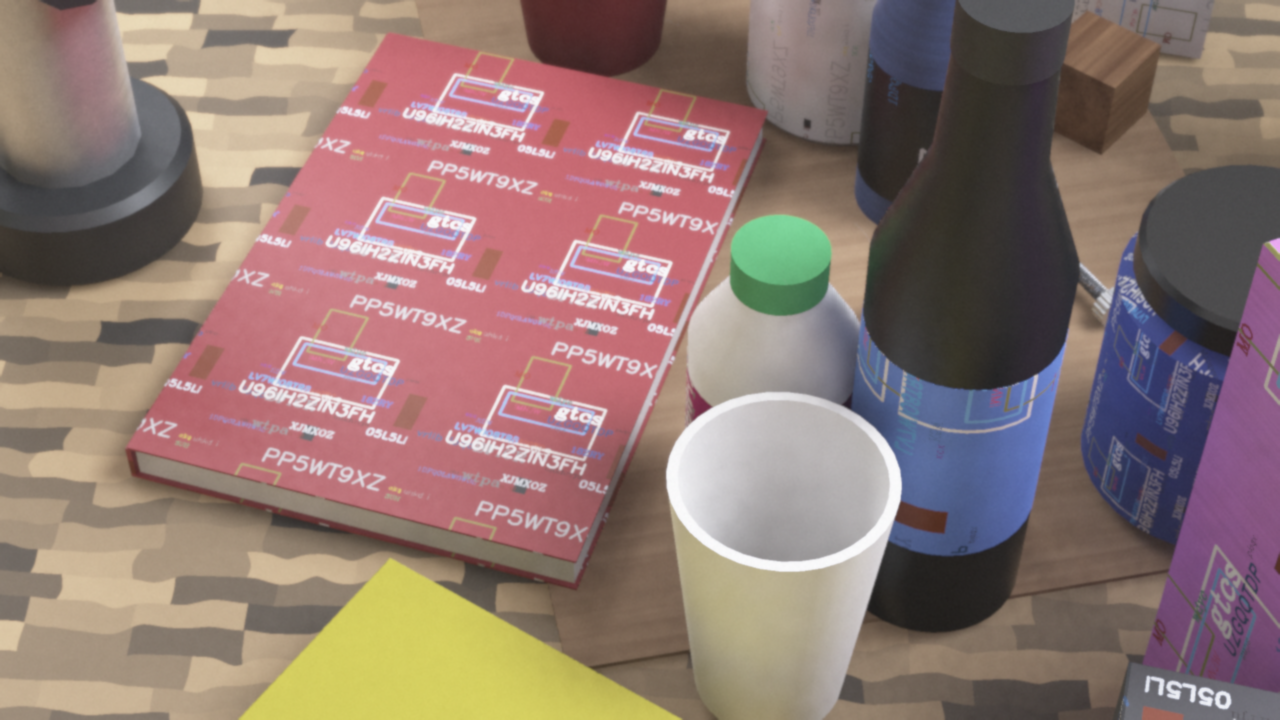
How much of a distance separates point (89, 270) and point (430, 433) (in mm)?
156

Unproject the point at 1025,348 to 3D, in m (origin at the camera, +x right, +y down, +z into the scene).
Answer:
(0.108, -0.003, 0.623)

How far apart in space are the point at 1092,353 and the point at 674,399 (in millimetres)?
152

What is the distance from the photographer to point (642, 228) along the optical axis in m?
0.822

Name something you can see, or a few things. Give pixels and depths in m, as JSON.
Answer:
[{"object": "cup", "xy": [778, 509], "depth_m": 0.684}, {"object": "book", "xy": [460, 309], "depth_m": 0.792}]

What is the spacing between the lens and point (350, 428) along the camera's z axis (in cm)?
75.3

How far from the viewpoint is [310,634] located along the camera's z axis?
0.716 metres

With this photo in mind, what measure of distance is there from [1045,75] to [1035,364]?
0.316 ft

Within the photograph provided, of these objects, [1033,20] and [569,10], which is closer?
[1033,20]

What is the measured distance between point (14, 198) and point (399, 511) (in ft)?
0.650

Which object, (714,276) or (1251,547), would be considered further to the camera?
(714,276)

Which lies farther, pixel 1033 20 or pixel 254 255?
pixel 254 255

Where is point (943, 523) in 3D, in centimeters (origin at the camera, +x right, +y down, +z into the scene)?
(9.2, 5.0, 67.5)

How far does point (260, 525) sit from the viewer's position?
0.747m

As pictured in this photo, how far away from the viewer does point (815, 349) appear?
0.669 m

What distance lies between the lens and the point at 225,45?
921mm

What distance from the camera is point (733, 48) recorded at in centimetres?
91.8

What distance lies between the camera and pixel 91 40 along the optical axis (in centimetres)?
77.4
